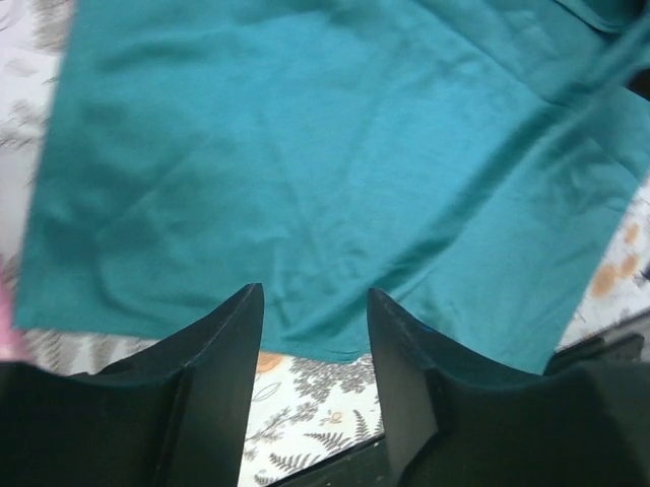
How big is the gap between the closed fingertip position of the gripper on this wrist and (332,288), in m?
0.124

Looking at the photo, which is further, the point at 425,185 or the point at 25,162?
the point at 425,185

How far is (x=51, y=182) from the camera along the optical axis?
188 mm

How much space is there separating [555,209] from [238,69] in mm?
290

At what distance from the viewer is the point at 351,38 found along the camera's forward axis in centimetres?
22.7

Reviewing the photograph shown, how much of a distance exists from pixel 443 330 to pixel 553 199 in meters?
0.147

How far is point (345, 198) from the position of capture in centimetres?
25.6

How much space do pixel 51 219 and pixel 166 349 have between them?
14.8cm

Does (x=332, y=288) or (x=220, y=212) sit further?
(x=332, y=288)

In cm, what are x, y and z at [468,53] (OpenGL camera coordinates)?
(10.1, 12.9, -26.2)

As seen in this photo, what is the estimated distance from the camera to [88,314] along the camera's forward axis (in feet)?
0.696

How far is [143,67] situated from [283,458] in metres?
0.276

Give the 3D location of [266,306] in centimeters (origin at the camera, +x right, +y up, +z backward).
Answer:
(-3.2, -3.8, -25.6)

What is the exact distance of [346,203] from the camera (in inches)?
10.14

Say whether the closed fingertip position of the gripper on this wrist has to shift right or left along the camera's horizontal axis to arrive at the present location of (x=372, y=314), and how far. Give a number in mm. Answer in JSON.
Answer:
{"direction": "right", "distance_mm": 20}

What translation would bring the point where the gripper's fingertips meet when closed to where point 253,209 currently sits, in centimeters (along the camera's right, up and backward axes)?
(-3.6, 4.0, -8.4)

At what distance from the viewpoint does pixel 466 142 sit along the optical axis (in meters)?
0.283

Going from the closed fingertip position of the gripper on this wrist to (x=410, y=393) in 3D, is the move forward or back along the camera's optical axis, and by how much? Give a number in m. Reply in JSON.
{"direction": "back", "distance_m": 0.068}

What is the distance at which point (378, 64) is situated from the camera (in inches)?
9.40

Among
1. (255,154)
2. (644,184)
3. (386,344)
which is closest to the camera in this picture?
(386,344)

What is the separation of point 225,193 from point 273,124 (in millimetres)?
47

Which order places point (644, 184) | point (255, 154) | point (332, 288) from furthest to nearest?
point (644, 184) > point (332, 288) > point (255, 154)

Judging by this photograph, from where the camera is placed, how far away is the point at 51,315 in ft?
0.671

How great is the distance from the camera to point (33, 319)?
0.659 feet

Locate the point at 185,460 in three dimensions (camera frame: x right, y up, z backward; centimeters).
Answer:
(-2.3, -3.7, -6.8)

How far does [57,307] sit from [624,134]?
455mm
